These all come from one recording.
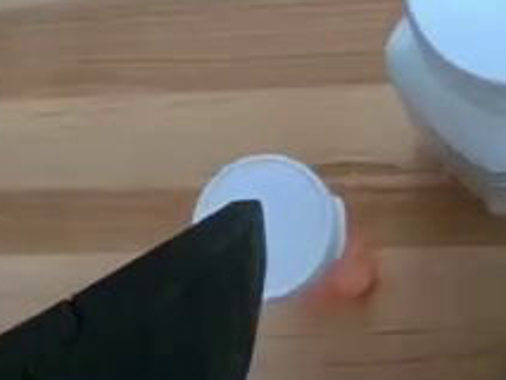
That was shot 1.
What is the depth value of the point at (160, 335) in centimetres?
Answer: Its depth is about 7.8 centimetres.
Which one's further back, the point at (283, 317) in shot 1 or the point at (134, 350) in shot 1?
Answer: It's the point at (283, 317) in shot 1.
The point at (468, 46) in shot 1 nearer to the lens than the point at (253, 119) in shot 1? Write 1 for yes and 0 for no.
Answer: 1
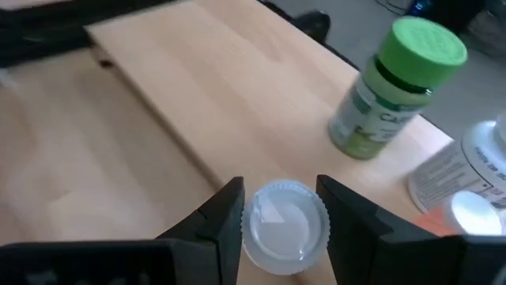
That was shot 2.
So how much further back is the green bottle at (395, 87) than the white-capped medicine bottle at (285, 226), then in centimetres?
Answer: 6.2 centimetres.
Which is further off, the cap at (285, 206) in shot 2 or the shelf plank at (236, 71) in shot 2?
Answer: It's the shelf plank.
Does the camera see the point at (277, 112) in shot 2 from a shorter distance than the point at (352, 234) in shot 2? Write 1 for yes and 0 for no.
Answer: 0
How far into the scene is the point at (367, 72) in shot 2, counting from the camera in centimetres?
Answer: 16.0 centimetres from the camera.
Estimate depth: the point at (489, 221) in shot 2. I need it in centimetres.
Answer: About 12.3 centimetres from the camera.
